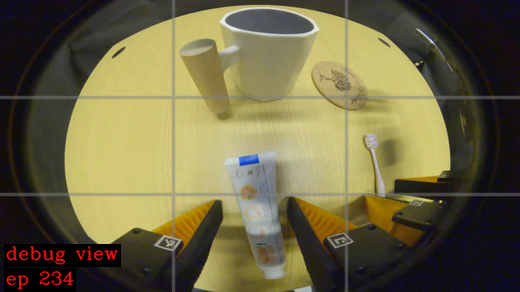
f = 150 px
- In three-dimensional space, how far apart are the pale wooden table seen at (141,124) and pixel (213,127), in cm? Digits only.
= 12.1
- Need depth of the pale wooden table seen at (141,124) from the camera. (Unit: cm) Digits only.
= 16.7
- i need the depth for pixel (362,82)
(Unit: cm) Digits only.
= 19.8
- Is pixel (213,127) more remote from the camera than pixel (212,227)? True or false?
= True.
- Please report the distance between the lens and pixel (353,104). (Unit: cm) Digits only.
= 18.6
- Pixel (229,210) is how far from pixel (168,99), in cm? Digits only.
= 18.8
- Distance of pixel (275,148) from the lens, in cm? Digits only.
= 16.8
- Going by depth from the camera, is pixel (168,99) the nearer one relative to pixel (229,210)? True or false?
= False.
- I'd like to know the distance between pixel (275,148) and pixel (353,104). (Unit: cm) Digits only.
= 14.6
